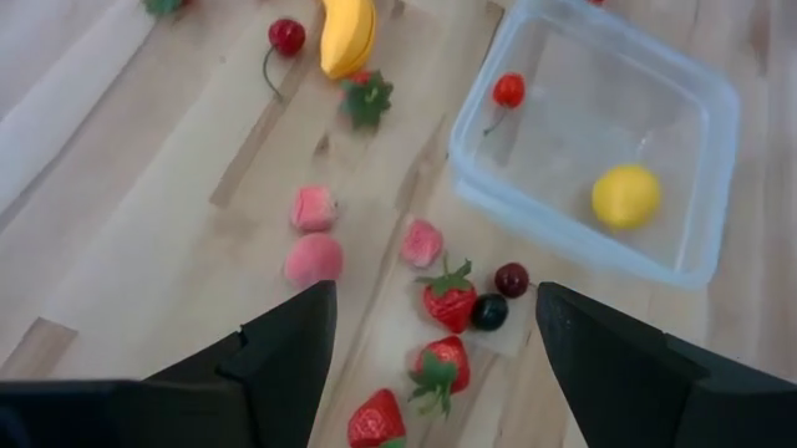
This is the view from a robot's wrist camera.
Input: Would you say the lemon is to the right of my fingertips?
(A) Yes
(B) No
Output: A
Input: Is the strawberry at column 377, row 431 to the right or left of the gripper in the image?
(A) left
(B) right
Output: A
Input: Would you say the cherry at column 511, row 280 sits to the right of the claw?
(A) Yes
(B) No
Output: A
